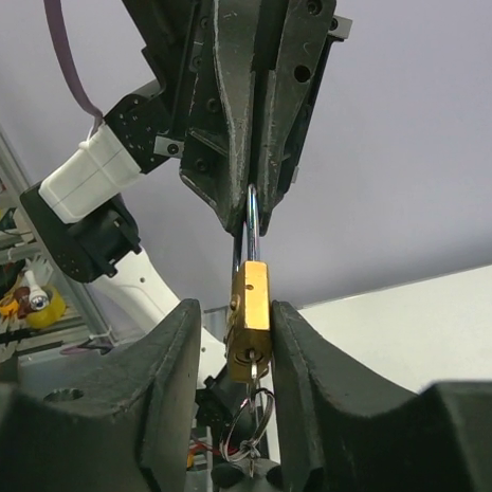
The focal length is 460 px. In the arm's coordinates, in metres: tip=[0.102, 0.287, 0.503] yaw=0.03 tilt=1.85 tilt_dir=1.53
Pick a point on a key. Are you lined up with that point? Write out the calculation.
Key: at (254, 372)
Spot straight below the gripper: (233, 309)
Offset right in the picture ≈ 0.004 m
Offset up in the picture ≈ -0.021 m
Picture right, in the arm's axes = (cos(yaw), sin(yaw)) = (cos(0.03), sin(0.03)) = (1.000, 0.030)
Picture up, in the arm's axes = (-sin(yaw), cos(yaw)) = (-0.030, 1.000)
Move = offset right × picture right + offset up × picture up = 0.004 × (1.000, 0.030) + (-0.021) × (-0.030, 1.000) = (0.005, -0.021) m
Goal = tip + move = (0.102, 0.287) + (0.005, -0.021) = (0.107, 0.266) m
Length of the move = √(0.005² + (-0.021)²) = 0.022 m
Lined up (within 0.02 m)? 0.022 ≥ 0.02, so no
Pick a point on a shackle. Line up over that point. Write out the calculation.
Shackle: at (252, 216)
Spot straight below the gripper: (233, 309)
Offset right in the picture ≈ 0.009 m
Offset up in the picture ≈ 0.041 m
Picture right, in the arm's axes = (cos(yaw), sin(yaw)) = (cos(0.03), sin(0.03)) = (1.000, 0.030)
Picture up, in the arm's axes = (-sin(yaw), cos(yaw)) = (-0.030, 1.000)
Move = offset right × picture right + offset up × picture up = 0.009 × (1.000, 0.030) + 0.041 × (-0.030, 1.000) = (0.008, 0.041) m
Goal = tip + move = (0.102, 0.287) + (0.008, 0.041) = (0.110, 0.328) m
Length of the move = √(0.008² + 0.041²) = 0.042 m
Lined up before moving (within 0.02 m)? 0.042 ≥ 0.02, so no
